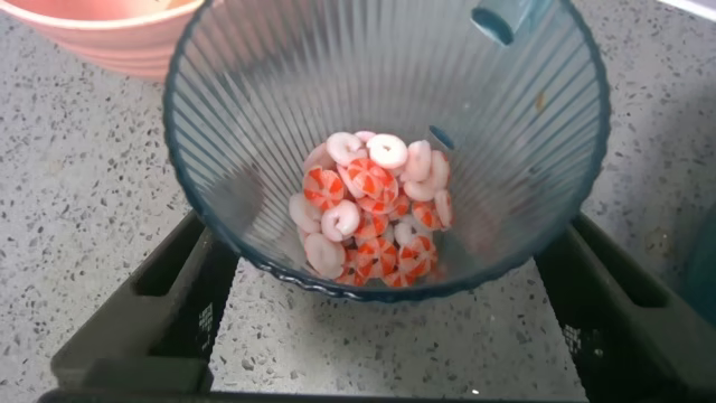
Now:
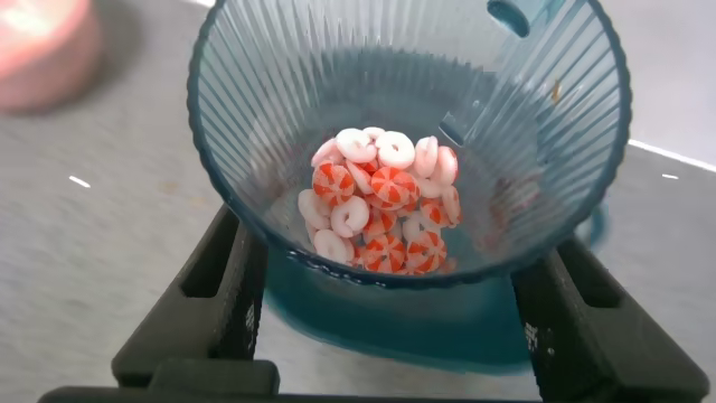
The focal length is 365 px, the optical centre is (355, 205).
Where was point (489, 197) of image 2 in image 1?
moved
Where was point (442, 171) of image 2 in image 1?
moved
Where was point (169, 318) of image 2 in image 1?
on the gripper
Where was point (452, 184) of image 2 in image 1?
moved
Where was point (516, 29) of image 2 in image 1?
moved
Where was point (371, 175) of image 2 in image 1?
moved
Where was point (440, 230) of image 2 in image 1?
moved
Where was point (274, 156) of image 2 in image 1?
moved
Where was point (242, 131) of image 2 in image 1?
moved
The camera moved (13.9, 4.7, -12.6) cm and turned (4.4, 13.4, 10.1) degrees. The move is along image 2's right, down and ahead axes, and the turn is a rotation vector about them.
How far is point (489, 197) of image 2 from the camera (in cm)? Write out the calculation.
In image 1: it moved, so can't triangulate
Depth by eye ≈ 13.1 cm
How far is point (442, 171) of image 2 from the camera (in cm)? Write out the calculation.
In image 1: it moved, so can't triangulate
Depth by eye ≈ 14.0 cm
